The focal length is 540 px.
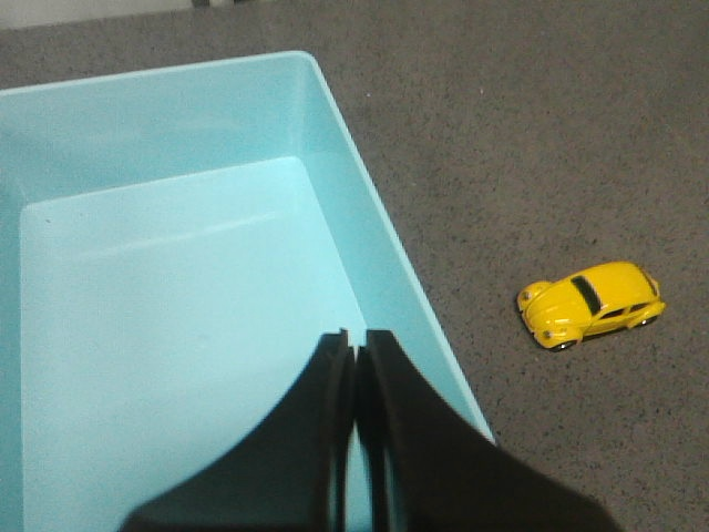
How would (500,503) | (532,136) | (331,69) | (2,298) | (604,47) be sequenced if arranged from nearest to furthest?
1. (500,503)
2. (2,298)
3. (532,136)
4. (331,69)
5. (604,47)

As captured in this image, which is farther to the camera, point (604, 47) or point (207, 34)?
point (604, 47)

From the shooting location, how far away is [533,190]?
1.538 feet

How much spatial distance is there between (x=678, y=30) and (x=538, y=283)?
434 mm

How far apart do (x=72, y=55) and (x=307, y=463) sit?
0.560 m

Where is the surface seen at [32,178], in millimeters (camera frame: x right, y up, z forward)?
(-235, 45, 399)

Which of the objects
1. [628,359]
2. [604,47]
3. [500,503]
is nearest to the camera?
[500,503]

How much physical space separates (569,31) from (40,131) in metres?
0.537

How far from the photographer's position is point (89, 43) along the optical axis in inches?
20.91

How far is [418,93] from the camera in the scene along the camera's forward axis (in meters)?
0.530

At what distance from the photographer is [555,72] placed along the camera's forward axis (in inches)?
22.29

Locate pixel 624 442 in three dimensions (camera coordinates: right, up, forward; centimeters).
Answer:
(17.2, -12.9, 35.2)

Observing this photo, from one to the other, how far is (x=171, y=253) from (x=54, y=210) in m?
0.098

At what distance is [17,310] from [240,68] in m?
0.221

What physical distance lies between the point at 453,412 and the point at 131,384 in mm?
310

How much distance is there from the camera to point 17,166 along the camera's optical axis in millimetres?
386

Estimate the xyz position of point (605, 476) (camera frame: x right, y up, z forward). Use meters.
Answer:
(0.155, -0.145, 0.339)

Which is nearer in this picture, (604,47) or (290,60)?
(290,60)

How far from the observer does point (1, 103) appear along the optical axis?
0.347m

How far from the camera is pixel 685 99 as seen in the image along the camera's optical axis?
558mm

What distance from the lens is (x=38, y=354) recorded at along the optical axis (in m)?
0.351

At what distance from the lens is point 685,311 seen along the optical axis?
0.413 m

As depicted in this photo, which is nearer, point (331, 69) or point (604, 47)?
point (331, 69)
